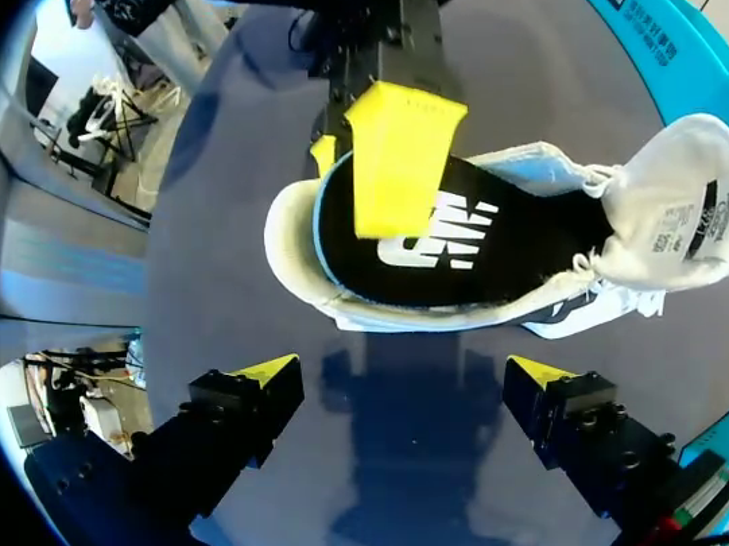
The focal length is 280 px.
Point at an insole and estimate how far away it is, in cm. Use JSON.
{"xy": [500, 239], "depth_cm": 11.2}
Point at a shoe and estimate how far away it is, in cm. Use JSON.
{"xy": [545, 243], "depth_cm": 11.6}
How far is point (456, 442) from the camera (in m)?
0.18
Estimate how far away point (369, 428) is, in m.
0.19
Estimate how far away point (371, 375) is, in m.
0.20
